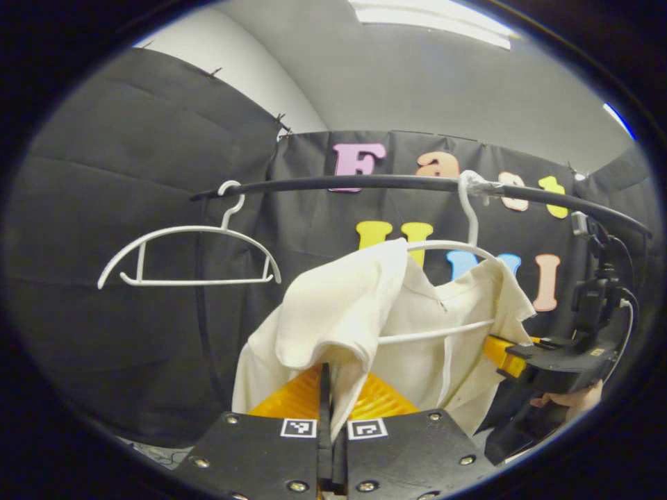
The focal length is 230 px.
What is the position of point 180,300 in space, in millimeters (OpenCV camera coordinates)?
(-594, 220, 696)

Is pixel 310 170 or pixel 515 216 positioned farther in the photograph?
pixel 310 170

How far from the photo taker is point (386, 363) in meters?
0.169

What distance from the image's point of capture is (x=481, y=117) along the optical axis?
5.362 ft

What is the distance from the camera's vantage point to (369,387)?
10.1cm

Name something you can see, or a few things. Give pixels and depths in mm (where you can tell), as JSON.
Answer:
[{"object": "cream shirt", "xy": [367, 312], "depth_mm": 124}, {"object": "white hanger", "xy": [443, 246]}]

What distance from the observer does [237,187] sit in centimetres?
33.1

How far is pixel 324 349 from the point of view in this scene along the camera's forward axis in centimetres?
11.7

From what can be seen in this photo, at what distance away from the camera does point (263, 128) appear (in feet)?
3.623

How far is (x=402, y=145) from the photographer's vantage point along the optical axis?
102.9cm

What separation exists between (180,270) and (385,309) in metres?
0.848

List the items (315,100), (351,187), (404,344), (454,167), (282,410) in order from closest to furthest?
1. (282,410)
2. (404,344)
3. (351,187)
4. (454,167)
5. (315,100)

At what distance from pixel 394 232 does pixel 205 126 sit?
1051 millimetres

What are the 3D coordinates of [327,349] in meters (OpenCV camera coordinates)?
(-0.003, 0.067, 0.119)

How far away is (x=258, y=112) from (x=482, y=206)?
4.448ft

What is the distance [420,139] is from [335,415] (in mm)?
1306

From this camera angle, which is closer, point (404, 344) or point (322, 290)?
point (322, 290)

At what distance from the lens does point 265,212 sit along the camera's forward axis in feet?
3.480
